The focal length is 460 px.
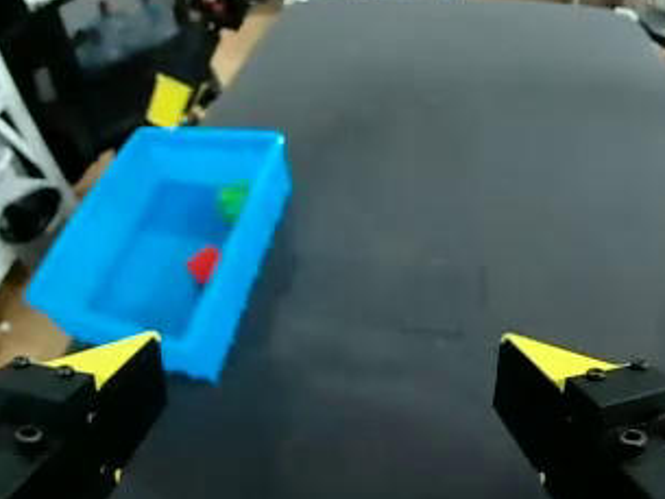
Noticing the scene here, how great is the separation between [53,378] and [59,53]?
117.9 centimetres

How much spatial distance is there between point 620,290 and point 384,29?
556 millimetres

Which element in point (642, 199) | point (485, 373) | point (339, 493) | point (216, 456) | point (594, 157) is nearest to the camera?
point (339, 493)

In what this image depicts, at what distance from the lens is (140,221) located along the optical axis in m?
0.459

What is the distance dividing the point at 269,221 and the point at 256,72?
32.5 centimetres

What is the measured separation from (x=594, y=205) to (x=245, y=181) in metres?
0.360

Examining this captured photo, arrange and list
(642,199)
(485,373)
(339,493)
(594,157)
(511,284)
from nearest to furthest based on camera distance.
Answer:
1. (339,493)
2. (485,373)
3. (511,284)
4. (642,199)
5. (594,157)

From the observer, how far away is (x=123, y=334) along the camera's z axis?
11.82 inches

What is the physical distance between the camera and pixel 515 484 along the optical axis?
0.266 m

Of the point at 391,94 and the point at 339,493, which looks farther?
the point at 391,94

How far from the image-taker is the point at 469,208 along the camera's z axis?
16.88 inches

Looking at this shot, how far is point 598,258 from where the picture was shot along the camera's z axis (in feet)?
1.222

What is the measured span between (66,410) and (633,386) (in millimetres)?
101

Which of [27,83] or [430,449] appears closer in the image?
[430,449]

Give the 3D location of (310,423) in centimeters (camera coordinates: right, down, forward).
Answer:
(-1.5, 12.7, 31.6)

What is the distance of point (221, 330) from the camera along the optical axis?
0.343 metres

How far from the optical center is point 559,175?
444mm

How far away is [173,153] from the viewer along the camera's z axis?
45.9cm

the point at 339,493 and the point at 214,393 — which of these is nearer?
the point at 339,493

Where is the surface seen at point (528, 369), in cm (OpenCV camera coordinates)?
(4.4, 2.8, 9.5)

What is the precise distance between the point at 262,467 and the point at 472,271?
231 mm

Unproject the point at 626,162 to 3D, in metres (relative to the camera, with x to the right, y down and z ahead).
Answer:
(0.337, -0.086, 0.443)

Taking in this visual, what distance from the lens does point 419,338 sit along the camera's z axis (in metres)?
0.350
